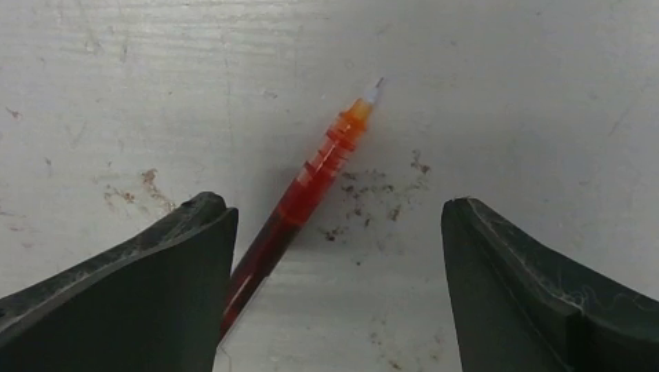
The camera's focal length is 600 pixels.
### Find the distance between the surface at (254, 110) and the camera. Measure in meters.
It's roughly 0.173 meters from the lens.

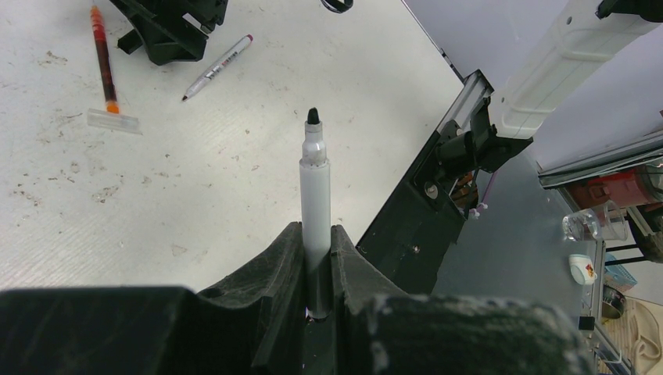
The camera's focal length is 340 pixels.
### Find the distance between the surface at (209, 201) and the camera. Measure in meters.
It's roughly 0.346 meters from the lens.

